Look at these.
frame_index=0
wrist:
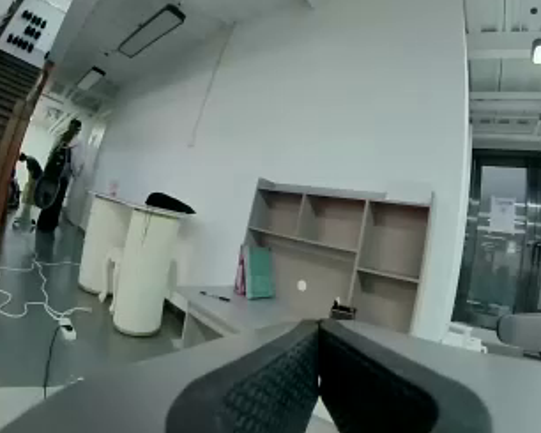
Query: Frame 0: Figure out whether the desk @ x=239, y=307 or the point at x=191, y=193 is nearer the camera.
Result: The desk @ x=239, y=307.
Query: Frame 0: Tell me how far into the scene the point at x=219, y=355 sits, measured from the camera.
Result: Around 0.08 meters.
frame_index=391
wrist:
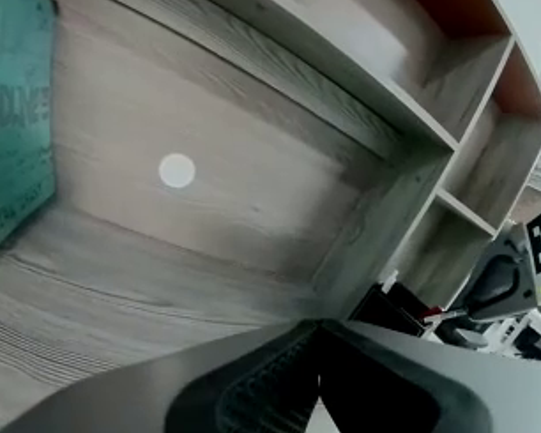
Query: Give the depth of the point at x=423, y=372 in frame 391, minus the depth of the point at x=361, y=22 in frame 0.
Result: -1.26 meters.
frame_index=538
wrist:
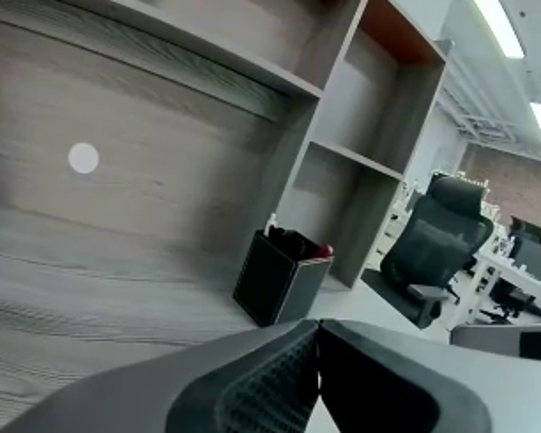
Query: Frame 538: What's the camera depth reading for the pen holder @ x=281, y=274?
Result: Around 0.34 meters.
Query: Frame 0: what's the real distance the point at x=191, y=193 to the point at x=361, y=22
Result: Around 1.67 meters.
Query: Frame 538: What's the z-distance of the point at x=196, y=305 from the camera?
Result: Around 0.36 meters.
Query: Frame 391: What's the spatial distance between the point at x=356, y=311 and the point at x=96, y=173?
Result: Around 0.40 meters.
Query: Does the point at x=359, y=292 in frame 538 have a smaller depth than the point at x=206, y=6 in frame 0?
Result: Yes.
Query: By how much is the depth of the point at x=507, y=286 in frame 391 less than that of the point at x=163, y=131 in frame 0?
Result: 2.34 meters.
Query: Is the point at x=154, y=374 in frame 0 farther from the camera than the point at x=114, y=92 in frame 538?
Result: No.
